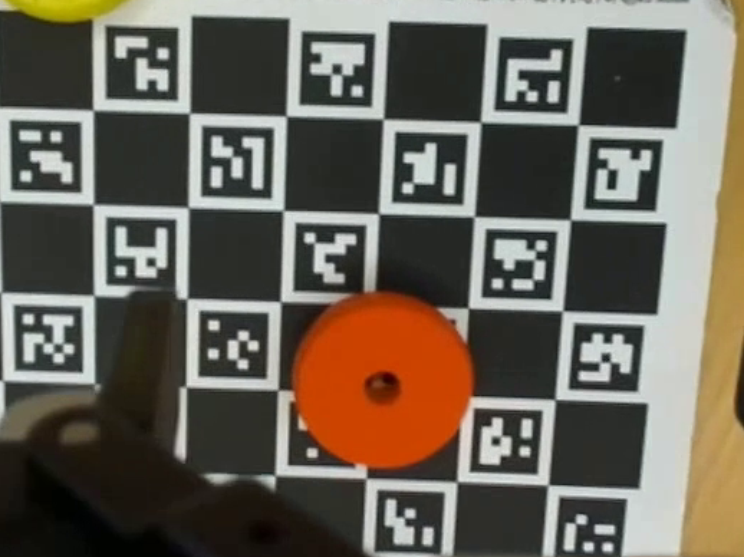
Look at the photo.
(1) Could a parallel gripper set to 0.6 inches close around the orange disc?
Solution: No
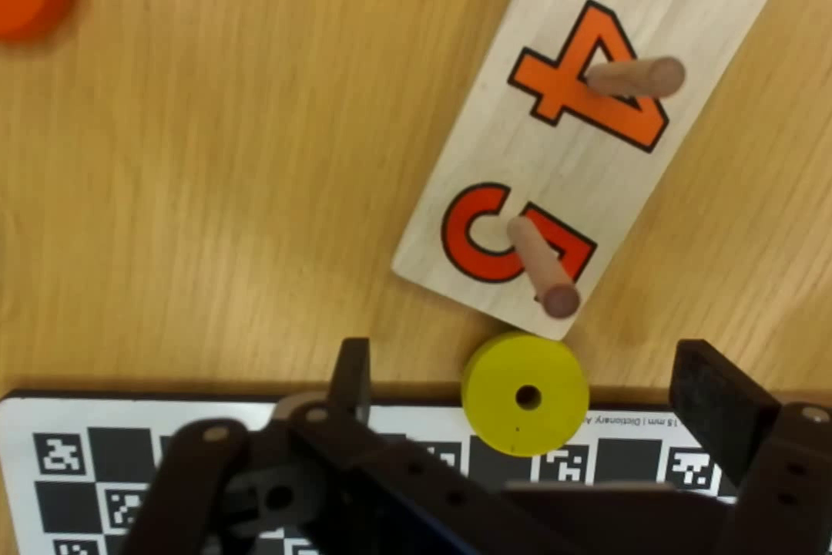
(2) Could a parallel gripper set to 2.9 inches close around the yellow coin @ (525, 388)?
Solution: Yes
